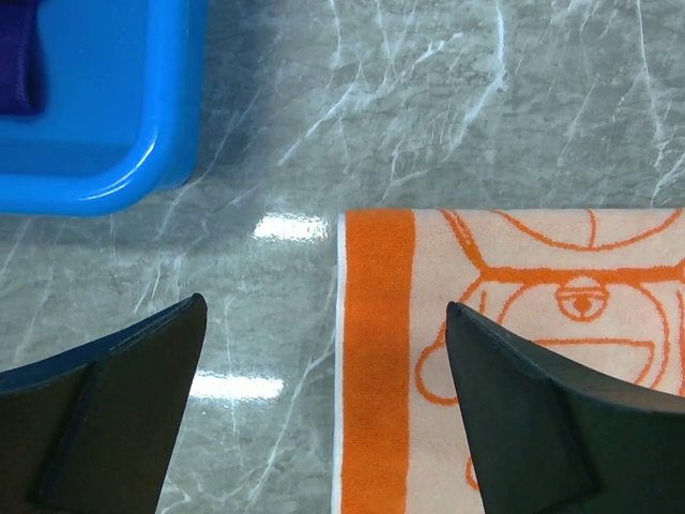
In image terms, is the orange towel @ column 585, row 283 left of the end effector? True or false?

False

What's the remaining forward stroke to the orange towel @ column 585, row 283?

About 9.9 centimeters

